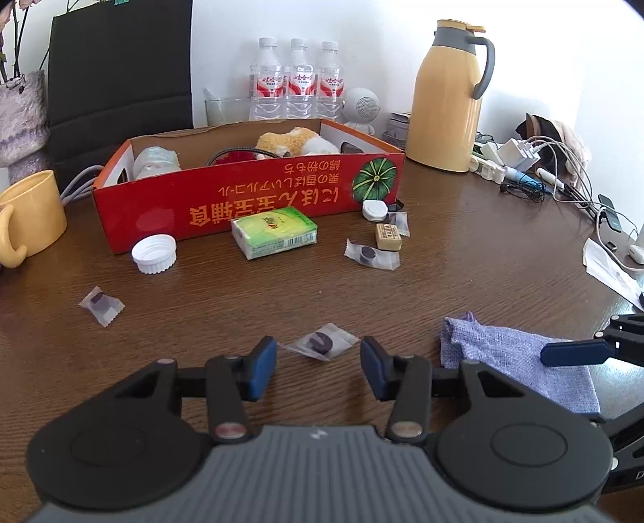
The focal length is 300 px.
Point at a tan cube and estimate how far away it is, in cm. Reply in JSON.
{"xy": [388, 235], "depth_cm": 28.1}
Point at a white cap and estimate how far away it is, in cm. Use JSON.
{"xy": [153, 252], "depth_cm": 22.7}
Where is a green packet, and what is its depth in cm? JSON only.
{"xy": [274, 231], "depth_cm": 25.4}
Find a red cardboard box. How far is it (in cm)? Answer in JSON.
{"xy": [257, 198], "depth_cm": 28.0}
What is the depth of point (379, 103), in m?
0.572
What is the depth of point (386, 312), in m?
0.215
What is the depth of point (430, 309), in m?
0.221
